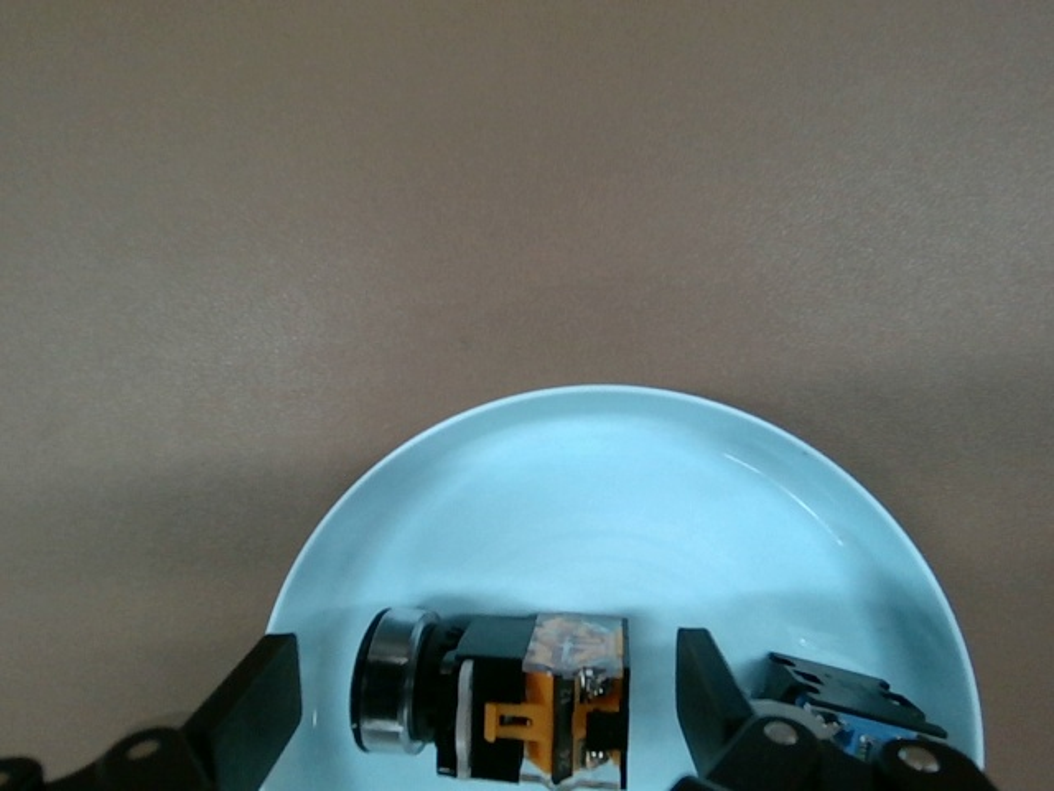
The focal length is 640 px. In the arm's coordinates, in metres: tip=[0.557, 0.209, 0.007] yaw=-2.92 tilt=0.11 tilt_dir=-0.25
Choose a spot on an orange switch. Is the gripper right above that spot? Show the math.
Orange switch: at (537, 720)
Going straight down, the gripper lands at: (492, 644)
Offset right in the picture ≈ 0.013 m
Offset up in the picture ≈ -0.009 m
Picture right, in the arm's axes = (cos(yaw), sin(yaw)) = (cos(-2.92), sin(-2.92)) = (-0.976, -0.220)
Picture up, in the arm's axes = (-sin(yaw), cos(yaw)) = (0.220, -0.976)
Move = offset right × picture right + offset up × picture up = 0.013 × (-0.976, -0.220) + (-0.009) × (0.220, -0.976) = (-0.015, 0.006) m
Goal = tip + move = (0.557, 0.209) + (-0.015, 0.006) = (0.542, 0.215) m
Distance to move = √((-0.015)² + 0.006²) = 0.016 m
Lined up (within 0.02 m)? 0.016 < 0.02, so yes
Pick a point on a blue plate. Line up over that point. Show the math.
Blue plate: at (659, 478)
Going straight down, the gripper lands at: (492, 644)
Offset right in the picture ≈ 0.045 m
Offset up in the picture ≈ 0.040 m
Picture right, in the arm's axes = (cos(yaw), sin(yaw)) = (cos(-2.92), sin(-2.92)) = (-0.976, -0.220)
Picture up, in the arm's axes = (-sin(yaw), cos(yaw)) = (0.220, -0.976)
Move = offset right × picture right + offset up × picture up = 0.045 × (-0.976, -0.220) + 0.040 × (0.220, -0.976) = (-0.035, -0.049) m
Goal = tip + move = (0.557, 0.209) + (-0.035, -0.049) = (0.522, 0.160) m
Distance to move = √((-0.035)² + (-0.049)²) = 0.060 m
Lined up before the move (within 0.02 m)? 0.060 ≥ 0.02, so no
